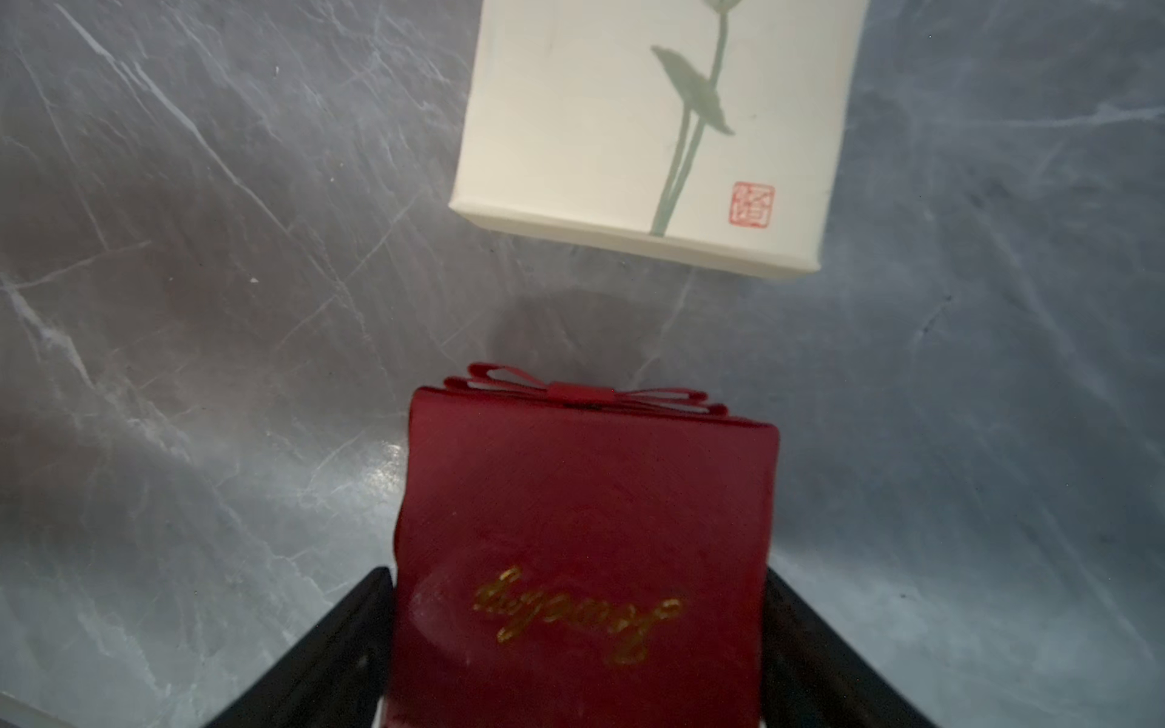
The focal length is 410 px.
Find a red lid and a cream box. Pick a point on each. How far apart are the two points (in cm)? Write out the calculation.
Red lid: at (579, 536), depth: about 8.6 cm
Cream box: at (644, 125), depth: about 9.3 cm
Gap in the image plane: about 8.6 cm
Depth gap = 9.3 - 8.6 = 0.7 cm
Straight-line distance = sqrt(gap in the image plane^2 + depth gap^2) = sqrt(8.6^2 + 0.7^2) = 8.6 cm
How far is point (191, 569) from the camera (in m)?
0.166
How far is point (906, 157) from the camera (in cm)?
11.9
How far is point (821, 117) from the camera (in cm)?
8.8
